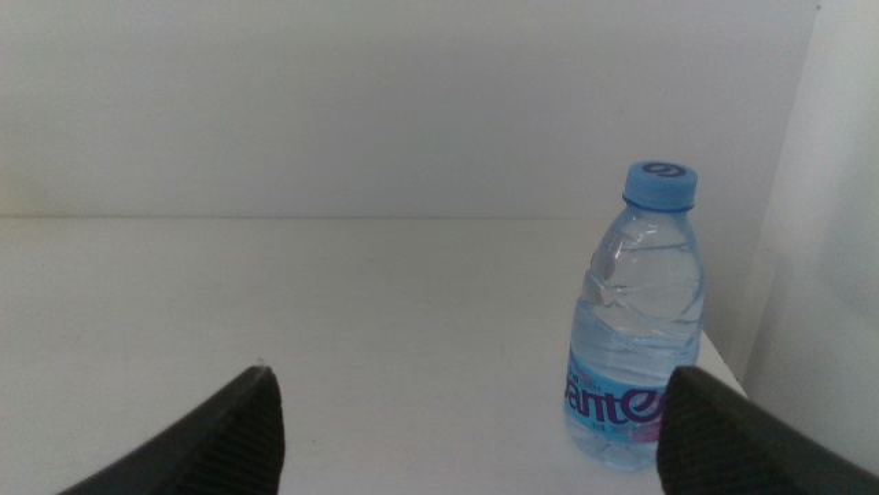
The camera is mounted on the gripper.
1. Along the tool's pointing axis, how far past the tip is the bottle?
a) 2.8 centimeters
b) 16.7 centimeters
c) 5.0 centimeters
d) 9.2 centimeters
b)
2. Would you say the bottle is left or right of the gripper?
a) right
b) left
a)
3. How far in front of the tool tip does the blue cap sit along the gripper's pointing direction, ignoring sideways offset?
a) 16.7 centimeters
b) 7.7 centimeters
a)
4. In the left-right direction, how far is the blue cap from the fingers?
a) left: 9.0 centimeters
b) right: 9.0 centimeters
b)
